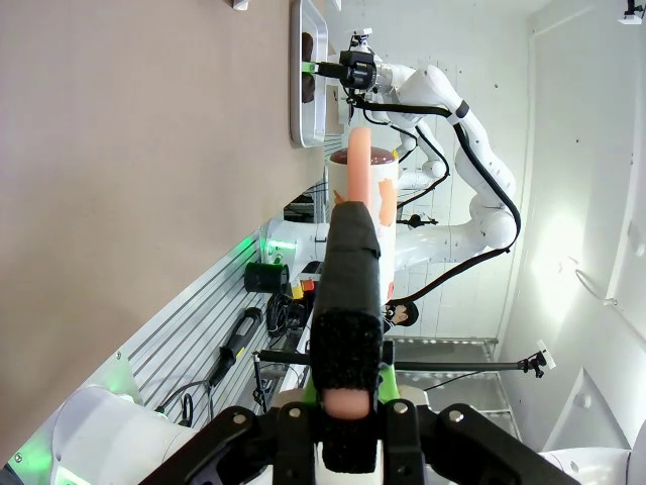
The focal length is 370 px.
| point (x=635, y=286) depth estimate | 166.4cm |
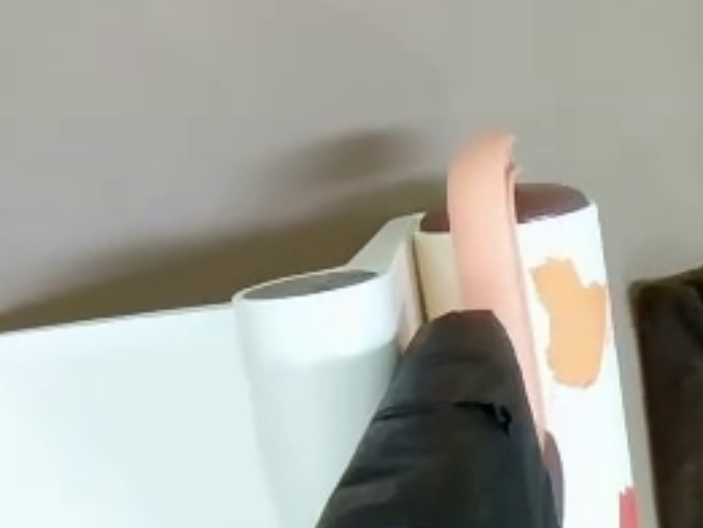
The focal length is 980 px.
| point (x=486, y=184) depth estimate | 18.2cm |
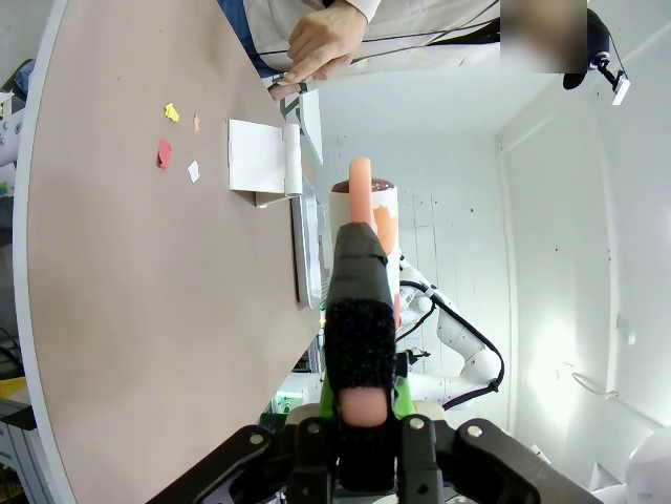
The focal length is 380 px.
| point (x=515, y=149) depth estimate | 371.9cm |
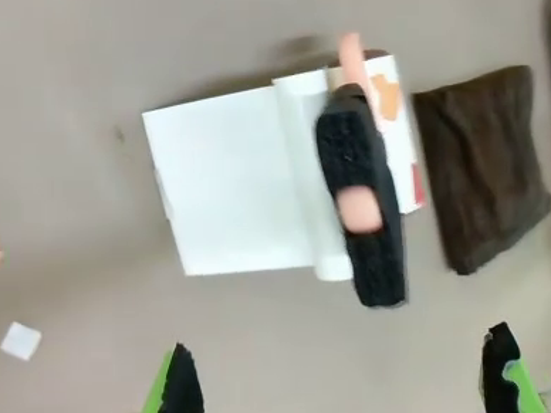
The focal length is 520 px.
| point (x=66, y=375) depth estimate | 28.7cm |
